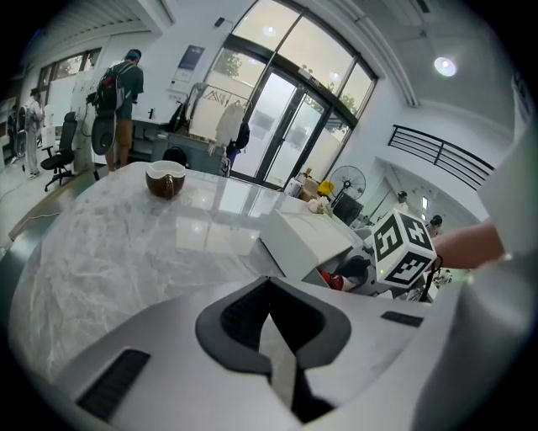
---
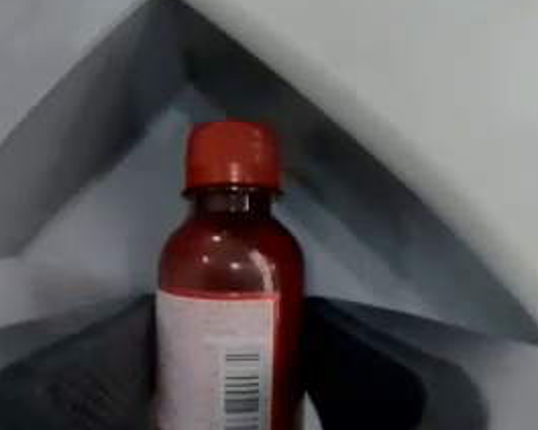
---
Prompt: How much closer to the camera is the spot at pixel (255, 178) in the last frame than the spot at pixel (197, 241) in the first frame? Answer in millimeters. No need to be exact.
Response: 141 mm

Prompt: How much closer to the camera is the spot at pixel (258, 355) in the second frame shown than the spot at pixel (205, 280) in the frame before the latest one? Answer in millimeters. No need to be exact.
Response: 89 mm

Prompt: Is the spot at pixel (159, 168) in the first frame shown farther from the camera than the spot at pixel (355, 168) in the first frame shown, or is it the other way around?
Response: the spot at pixel (355, 168) in the first frame shown

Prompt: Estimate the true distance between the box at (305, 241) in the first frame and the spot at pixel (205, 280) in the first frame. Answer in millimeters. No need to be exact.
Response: approx. 170 mm

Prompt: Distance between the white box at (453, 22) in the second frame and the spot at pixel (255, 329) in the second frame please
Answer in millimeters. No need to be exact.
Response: approx. 98 mm

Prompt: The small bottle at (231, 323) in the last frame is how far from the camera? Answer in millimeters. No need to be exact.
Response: approx. 74 mm

